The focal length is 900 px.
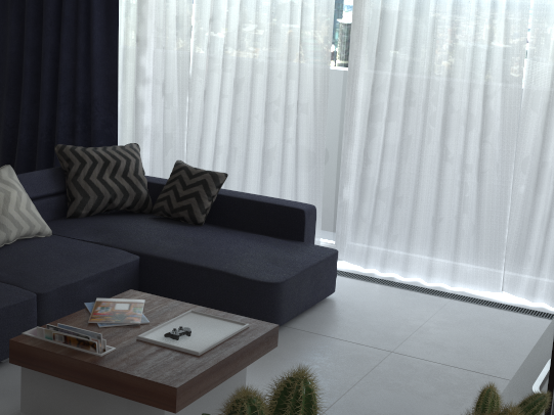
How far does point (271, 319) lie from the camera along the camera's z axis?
4.81 metres

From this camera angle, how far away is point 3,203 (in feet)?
16.4

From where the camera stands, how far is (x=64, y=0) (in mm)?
6795

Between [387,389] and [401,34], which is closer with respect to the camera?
[387,389]

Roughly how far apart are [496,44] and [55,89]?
3.48m

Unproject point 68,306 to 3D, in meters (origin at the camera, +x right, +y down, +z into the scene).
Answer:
(-1.04, 0.49, 4.57)

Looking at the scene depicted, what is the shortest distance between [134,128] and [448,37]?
2.51 meters

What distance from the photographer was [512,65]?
541cm

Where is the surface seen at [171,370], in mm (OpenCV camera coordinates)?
(-398, 615, 3458)

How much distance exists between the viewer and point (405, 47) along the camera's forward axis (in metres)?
5.72

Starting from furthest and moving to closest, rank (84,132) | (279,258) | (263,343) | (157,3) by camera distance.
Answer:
(84,132) → (157,3) → (279,258) → (263,343)

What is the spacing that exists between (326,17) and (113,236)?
2.02 metres

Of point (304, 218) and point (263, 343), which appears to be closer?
point (263, 343)

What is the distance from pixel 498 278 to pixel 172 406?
294 cm

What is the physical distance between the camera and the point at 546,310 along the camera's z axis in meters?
5.51

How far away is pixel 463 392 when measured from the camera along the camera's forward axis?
14.0 feet

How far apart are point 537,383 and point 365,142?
301 centimetres

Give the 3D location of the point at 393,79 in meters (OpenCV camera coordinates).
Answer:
(0.75, -0.82, 5.75)

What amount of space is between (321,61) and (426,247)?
4.67 ft

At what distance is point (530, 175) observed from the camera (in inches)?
216

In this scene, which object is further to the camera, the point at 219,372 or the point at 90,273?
the point at 90,273

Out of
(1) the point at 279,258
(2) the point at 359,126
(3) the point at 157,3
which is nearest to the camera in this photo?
(1) the point at 279,258

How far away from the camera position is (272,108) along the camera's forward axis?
6.24 m
